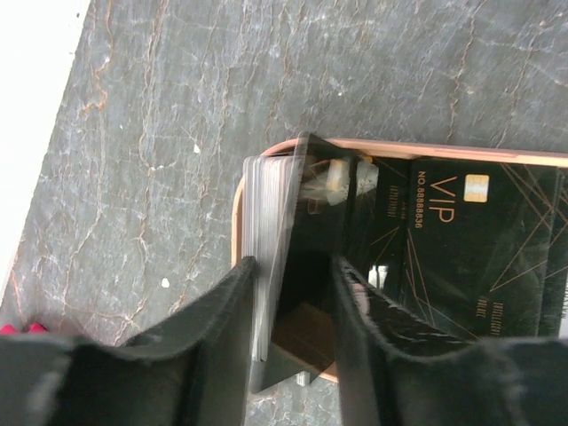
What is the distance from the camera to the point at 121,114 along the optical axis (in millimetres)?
258

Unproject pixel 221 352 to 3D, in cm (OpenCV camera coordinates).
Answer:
(-1.0, 2.3, 6.2)

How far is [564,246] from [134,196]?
24.6 centimetres

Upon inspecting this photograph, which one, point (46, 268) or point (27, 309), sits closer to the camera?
point (46, 268)

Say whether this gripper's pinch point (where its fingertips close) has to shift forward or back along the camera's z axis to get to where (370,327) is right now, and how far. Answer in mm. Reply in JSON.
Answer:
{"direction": "back", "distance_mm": 72}

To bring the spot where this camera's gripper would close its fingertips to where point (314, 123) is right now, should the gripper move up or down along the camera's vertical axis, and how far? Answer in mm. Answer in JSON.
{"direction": "up", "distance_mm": 64}

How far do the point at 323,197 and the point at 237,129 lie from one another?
0.321 ft

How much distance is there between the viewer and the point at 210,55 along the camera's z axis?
0.216m

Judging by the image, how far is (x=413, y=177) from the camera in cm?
16.4

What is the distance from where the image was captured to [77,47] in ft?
0.877

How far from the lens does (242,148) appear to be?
21.6cm

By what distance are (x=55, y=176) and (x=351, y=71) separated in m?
0.250

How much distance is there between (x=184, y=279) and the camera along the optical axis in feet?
0.847

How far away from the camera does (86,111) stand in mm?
275

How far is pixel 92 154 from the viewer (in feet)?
0.920

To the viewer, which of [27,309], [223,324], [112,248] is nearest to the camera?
[223,324]

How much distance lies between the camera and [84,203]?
0.296 m

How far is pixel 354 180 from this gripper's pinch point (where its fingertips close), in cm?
4.1

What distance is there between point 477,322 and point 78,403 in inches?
6.60

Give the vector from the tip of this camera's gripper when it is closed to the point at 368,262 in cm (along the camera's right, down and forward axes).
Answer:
(3.5, 0.3, 2.5)

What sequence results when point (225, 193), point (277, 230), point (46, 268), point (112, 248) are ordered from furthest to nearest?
point (46, 268)
point (112, 248)
point (225, 193)
point (277, 230)

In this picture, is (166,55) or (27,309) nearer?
(166,55)

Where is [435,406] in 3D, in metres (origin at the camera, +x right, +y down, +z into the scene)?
(0.015, 0.019, 0.037)

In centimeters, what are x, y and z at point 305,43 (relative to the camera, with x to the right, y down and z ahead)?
(1.1, -8.3, 18.7)

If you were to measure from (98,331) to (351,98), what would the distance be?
27.4 cm

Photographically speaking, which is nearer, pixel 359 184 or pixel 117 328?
pixel 359 184

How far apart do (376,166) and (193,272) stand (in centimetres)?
14.3
